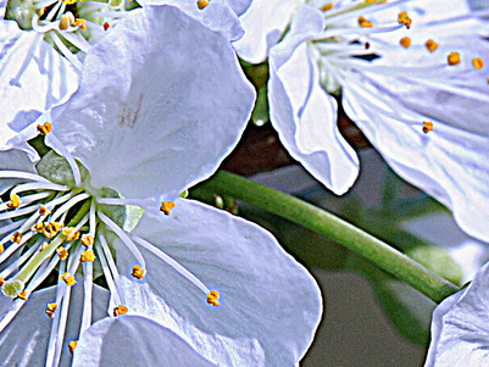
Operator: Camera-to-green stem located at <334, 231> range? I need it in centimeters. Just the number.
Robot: 9.7
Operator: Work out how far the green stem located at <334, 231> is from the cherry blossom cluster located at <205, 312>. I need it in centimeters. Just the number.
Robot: 0.8
